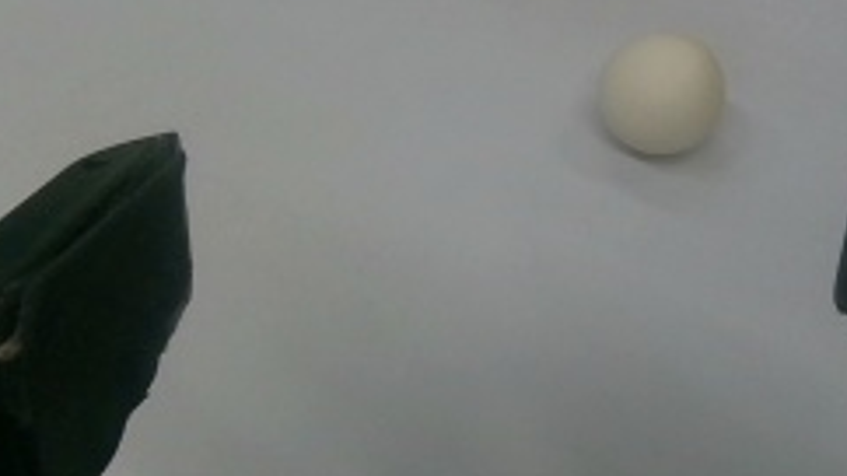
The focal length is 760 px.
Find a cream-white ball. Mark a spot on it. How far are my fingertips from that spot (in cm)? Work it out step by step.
Where the fingertips would meet: at (496, 176), depth ≈ 11.2 cm
Cream-white ball: at (663, 78), depth ≈ 23.7 cm
Forward = object depth − fingertip depth = 23.7 − 11.2 = 12.5 cm
Right of the fingertips ≈ 6.2 cm
Down from the fingertips ≈ -2.3 cm
Total distance = √(forward² + right² + down²) = √(12.5² + 6.2² + (-2.3)²) = 14.1 cm
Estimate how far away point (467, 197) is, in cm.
25.5
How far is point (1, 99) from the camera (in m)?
0.298
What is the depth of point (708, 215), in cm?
24.5
